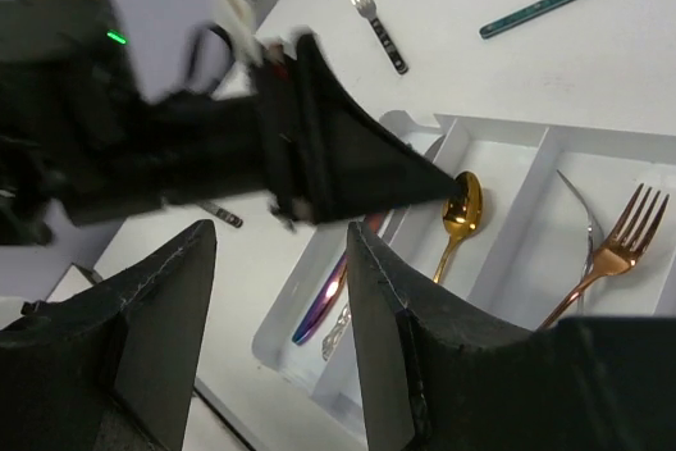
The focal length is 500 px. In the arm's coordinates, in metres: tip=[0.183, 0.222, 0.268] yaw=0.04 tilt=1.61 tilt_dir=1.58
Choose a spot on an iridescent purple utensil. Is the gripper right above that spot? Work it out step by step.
Iridescent purple utensil: pixel (327, 300)
Where the gripper would land: (552, 434)
Error right in the image ≈ -0.150 m
Error up in the image ≈ 0.133 m
Image right, in the arm's axes = (cos(yaw), sin(yaw)) = (cos(0.04), sin(0.04)) = (0.999, 0.040)
Image up, in the arm's axes = (-sin(yaw), cos(yaw)) = (-0.040, 0.999)
Move = error right * image right + error up * image up = -0.150 * (0.999, 0.040) + 0.133 * (-0.040, 0.999) = (-0.155, 0.127) m
Target = tip + move = (0.183, 0.222) + (-0.155, 0.127) = (0.028, 0.349) m
Distance to move = sqrt((-0.155)^2 + 0.127^2) = 0.200 m
Lined up (within 0.02 m)? 0.200 >= 0.02, so no
